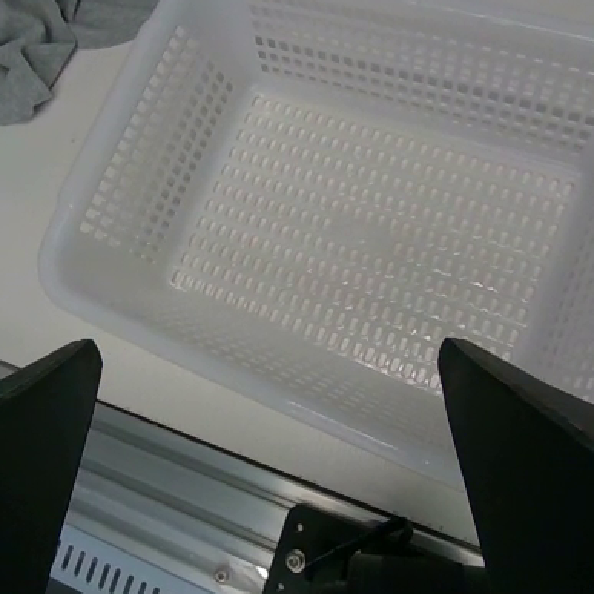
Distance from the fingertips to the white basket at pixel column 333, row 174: 13.1 inches.
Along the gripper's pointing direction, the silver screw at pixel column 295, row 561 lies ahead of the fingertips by 1.1 inches.
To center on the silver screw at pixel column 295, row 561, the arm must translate right.
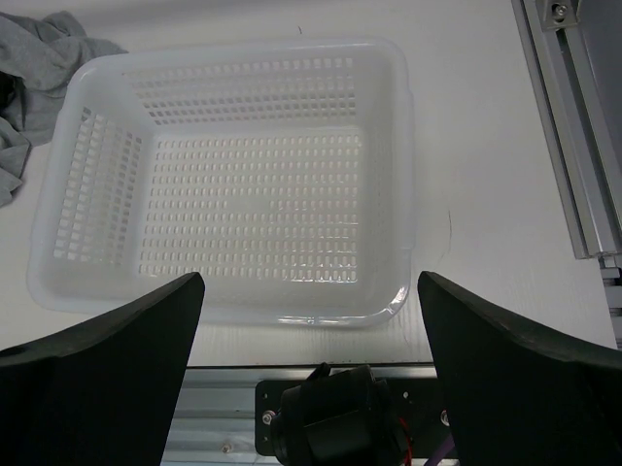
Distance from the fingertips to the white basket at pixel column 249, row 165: 13.0 inches.
